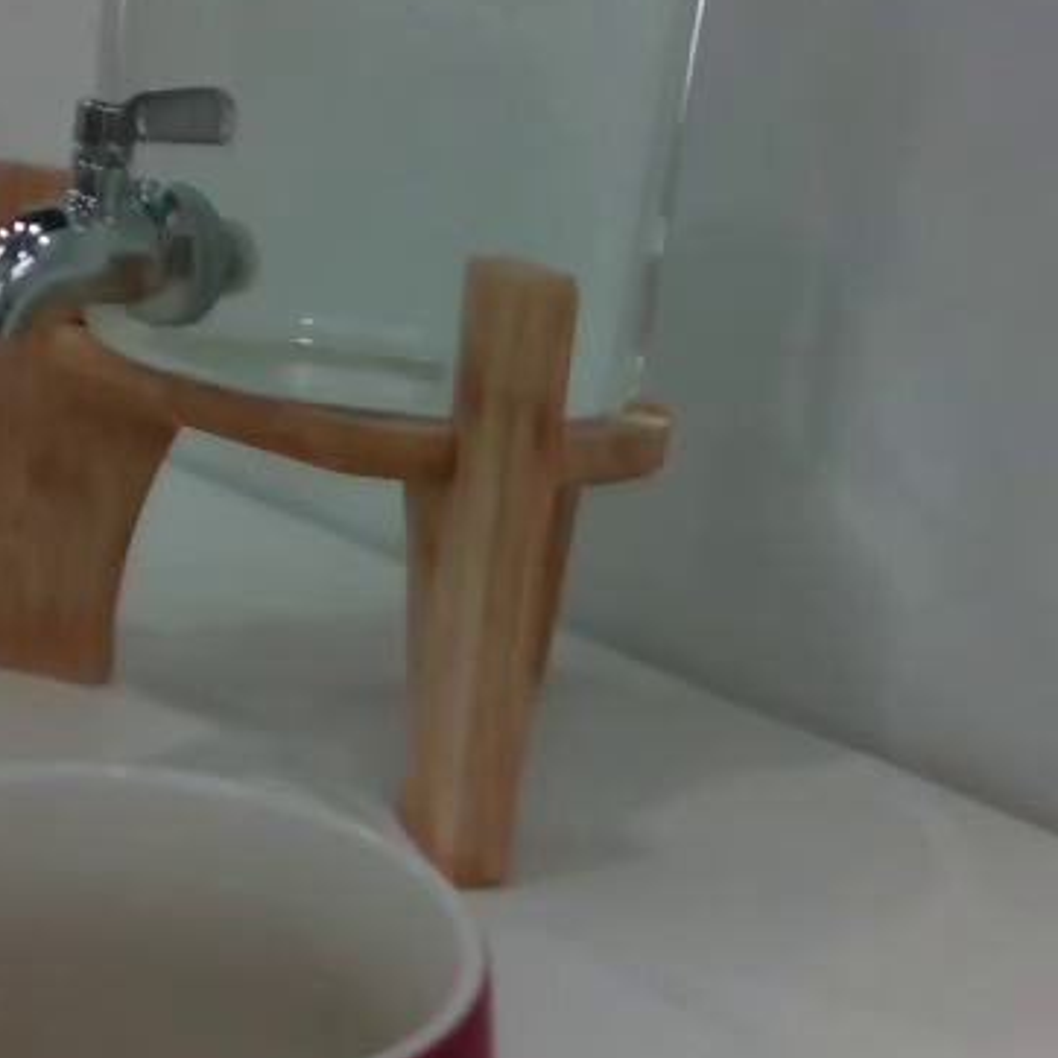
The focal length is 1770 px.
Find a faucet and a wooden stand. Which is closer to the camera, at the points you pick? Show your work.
Faucet: at (135, 244), depth ≈ 40.4 cm
Wooden stand: at (77, 425), depth ≈ 49.2 cm
Depths: 40.4 < 49.2
Closer: faucet
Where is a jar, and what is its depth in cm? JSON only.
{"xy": [448, 30], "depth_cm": 39.7}
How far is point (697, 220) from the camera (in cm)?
58.1
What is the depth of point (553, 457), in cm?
39.1
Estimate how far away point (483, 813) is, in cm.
41.3
